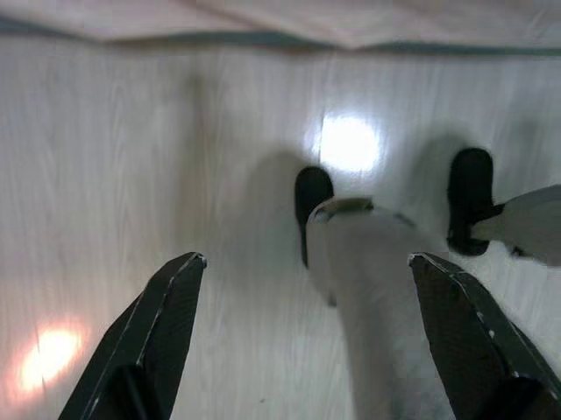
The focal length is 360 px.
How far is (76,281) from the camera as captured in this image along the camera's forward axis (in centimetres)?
70.8

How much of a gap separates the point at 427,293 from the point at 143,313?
7.7 centimetres

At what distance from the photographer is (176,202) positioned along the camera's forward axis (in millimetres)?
658

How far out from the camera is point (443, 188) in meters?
0.620

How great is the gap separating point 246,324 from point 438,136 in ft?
1.621

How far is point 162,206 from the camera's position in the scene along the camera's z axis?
25.97 inches

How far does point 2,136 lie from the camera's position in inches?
25.86

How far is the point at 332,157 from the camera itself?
61.5 cm

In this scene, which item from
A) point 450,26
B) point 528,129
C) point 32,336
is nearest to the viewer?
point 450,26

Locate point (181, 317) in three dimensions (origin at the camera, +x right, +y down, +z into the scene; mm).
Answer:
(-25, 27, 88)

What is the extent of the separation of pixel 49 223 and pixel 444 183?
29.21 inches

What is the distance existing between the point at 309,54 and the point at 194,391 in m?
0.695

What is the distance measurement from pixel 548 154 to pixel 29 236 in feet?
3.136

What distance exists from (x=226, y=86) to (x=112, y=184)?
0.912ft

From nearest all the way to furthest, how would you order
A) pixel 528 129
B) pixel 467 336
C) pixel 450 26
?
pixel 467 336 < pixel 450 26 < pixel 528 129

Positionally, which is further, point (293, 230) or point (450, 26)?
point (293, 230)

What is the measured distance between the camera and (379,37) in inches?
13.85

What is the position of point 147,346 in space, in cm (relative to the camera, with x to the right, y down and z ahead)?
(-2.7, 2.7, 7.0)

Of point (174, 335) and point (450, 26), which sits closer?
point (174, 335)

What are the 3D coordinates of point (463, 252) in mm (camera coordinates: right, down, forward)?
(315, 79, 622)

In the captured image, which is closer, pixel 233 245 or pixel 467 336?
pixel 467 336

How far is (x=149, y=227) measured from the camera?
671mm

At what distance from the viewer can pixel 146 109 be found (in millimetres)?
623
